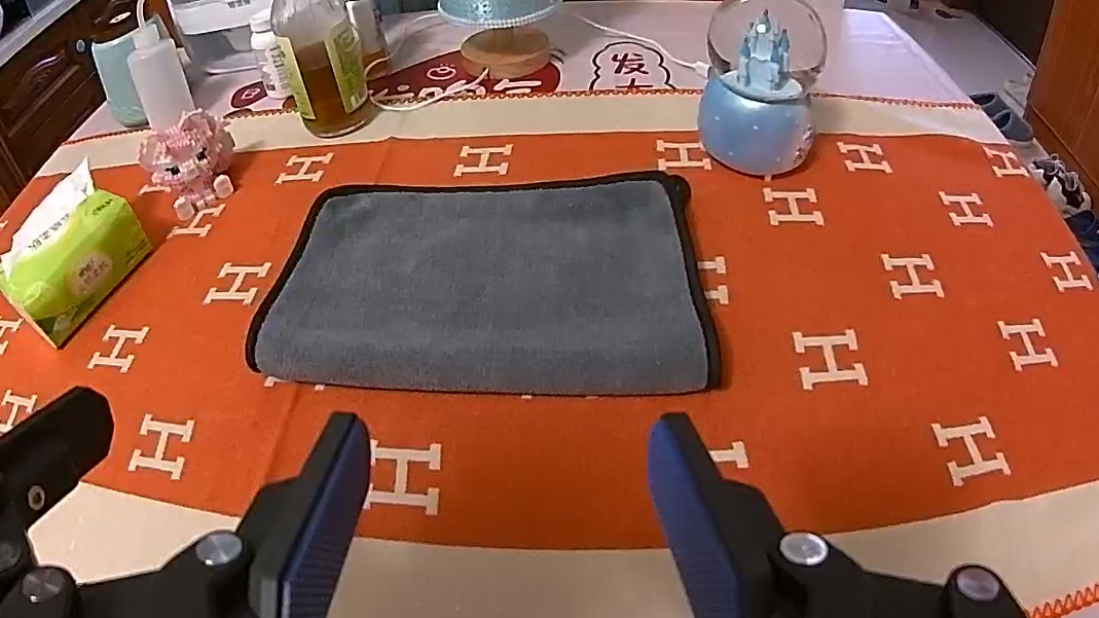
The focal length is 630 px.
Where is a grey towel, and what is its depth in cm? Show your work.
Pixel: (565, 284)
Edges: (266, 298), (698, 281)
Span in the image = √((698 − 266)² + (298 − 281)²) = 432 px
Actual span ≈ 29.4 cm
Depth = focal length × actual span / span in the image = 630 × 29.4 / 432 = 42.9 cm
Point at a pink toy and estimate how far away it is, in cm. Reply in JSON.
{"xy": [188, 154], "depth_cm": 51.3}
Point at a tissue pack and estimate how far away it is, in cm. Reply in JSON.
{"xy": [69, 265], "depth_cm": 42.5}
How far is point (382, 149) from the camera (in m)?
0.574
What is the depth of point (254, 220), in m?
0.522
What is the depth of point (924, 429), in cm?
31.3
